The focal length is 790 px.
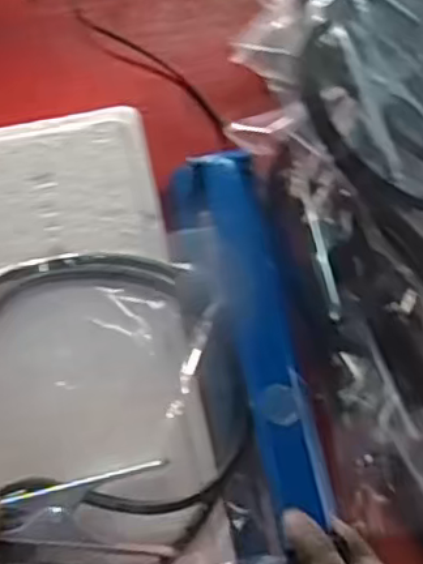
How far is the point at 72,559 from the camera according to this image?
0.521 meters

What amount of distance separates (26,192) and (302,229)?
0.714 ft

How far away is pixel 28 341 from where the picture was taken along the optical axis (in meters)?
0.565

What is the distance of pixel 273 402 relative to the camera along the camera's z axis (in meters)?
0.534

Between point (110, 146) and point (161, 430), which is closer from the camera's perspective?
point (161, 430)

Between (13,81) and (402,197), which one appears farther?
(13,81)

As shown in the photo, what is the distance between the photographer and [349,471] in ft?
1.946

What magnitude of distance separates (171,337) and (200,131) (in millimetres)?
222

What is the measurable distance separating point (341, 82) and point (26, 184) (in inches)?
10.24

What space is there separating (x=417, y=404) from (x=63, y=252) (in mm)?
277

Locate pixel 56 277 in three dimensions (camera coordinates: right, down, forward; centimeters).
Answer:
(-11.6, -0.4, 58.4)

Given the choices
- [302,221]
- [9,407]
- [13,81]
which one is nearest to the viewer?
[9,407]

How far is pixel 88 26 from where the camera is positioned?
2.401 feet

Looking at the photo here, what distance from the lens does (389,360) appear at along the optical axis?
585 millimetres

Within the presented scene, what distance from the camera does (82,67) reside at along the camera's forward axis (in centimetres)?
72.5

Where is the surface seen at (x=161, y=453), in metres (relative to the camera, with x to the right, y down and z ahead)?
(-0.036, 0.117, 0.558)

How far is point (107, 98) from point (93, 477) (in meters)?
0.354

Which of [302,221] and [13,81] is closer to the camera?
[302,221]

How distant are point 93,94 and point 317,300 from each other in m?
0.292

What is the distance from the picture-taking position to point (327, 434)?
0.596 m

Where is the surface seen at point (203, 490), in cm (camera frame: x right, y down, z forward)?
(-0.7, 13.8, 54.8)

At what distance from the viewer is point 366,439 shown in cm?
60.1

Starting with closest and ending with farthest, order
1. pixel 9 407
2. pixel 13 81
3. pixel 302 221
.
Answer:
pixel 9 407 → pixel 302 221 → pixel 13 81
